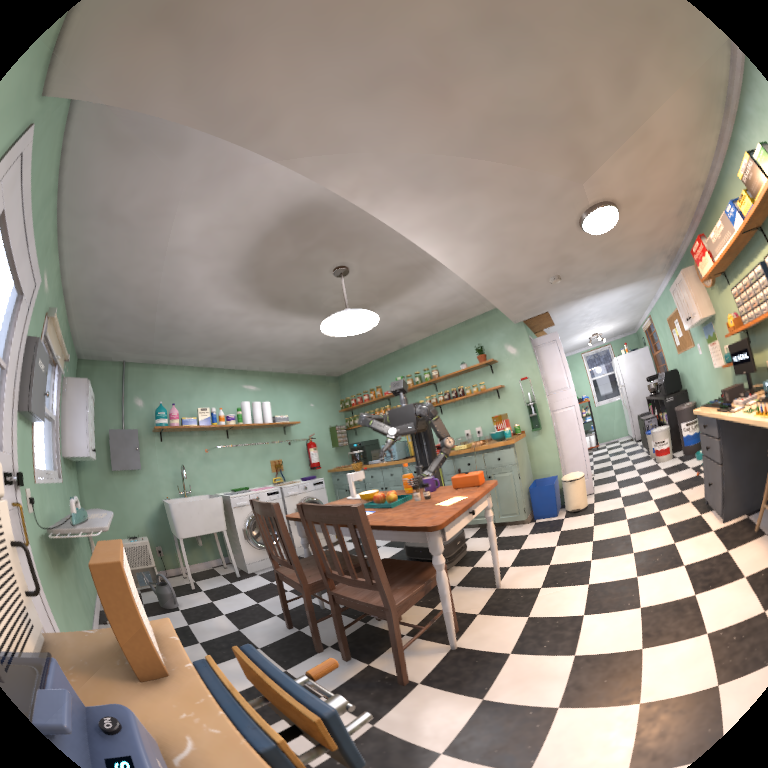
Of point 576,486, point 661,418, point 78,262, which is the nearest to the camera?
point 78,262

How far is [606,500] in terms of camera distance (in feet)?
7.327

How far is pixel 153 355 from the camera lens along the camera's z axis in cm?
249.0

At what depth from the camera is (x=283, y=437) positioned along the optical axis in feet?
12.551

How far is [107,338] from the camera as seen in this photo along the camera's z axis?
186.1 centimetres

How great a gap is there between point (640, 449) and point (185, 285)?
6063 mm

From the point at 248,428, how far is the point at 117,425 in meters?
1.660

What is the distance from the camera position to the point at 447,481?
3.014 metres

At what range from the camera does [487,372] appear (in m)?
3.313

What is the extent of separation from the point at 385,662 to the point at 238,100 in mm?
2315

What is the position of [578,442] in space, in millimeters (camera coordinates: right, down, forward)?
(2154, 648, 2731)

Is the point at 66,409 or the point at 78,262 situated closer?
the point at 78,262

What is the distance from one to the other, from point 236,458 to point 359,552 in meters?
2.819

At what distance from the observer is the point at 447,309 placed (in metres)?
3.093

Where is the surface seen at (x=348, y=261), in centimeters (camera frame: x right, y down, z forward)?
(-25.1, -86.5, 195.1)

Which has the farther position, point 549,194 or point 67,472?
point 67,472

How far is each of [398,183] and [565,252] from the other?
141.7 centimetres

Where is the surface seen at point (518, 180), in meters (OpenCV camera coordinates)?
(0.628, -0.950, 1.047)

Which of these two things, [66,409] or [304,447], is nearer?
[66,409]

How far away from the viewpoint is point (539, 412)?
289.7cm

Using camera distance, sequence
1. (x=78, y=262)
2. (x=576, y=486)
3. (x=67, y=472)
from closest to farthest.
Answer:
1. (x=78, y=262)
2. (x=67, y=472)
3. (x=576, y=486)

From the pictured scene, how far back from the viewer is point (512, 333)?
3123mm

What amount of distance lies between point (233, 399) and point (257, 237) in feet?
8.147
